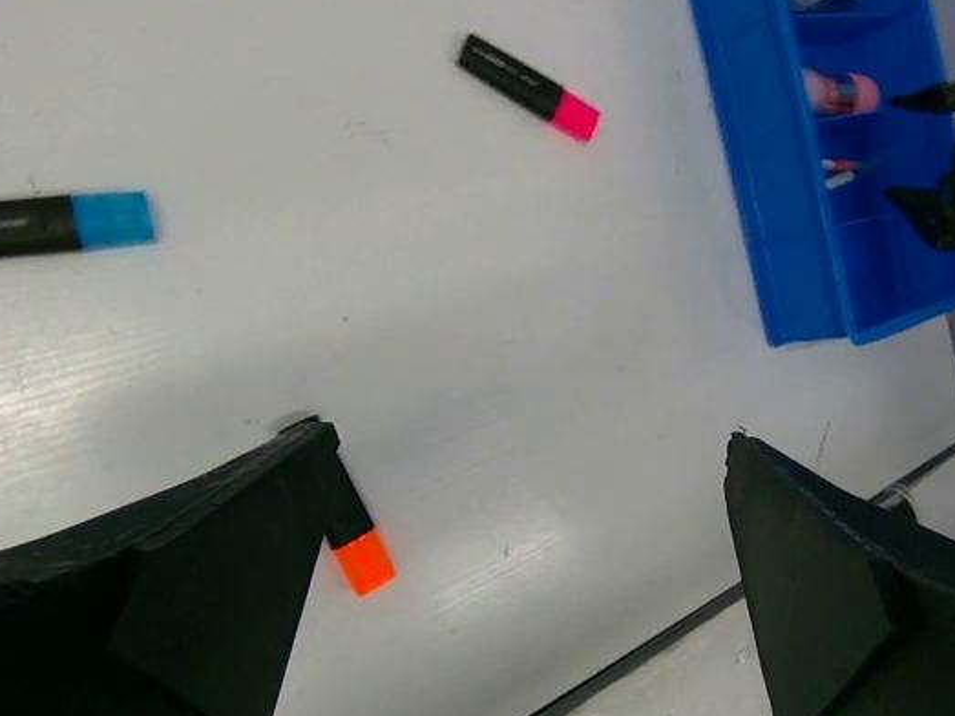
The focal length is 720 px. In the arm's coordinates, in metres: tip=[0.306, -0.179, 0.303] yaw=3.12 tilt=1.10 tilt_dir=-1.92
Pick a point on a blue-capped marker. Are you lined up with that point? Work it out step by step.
Blue-capped marker: at (77, 221)
Spot straight below the gripper: (268, 446)
Error right in the image ≈ -0.096 m
Error up in the image ≈ 0.105 m
Image right, in the arm's axes = (cos(yaw), sin(yaw)) = (cos(3.12), sin(3.12)) = (-1.000, 0.022)
Image up, in the arm's axes = (-sin(yaw), cos(yaw)) = (-0.022, -1.000)
Move = error right × image right + error up × image up = -0.096 × (-1.000, 0.022) + 0.105 × (-0.022, -1.000) = (0.094, -0.107) m
New position = tip + move = (0.306, -0.179) + (0.094, -0.107) = (0.400, -0.286) m
Distance to move = √(0.094² + (-0.107)²) = 0.142 m
Lined up (within 0.02 m)? 0.142 ≥ 0.02, so no
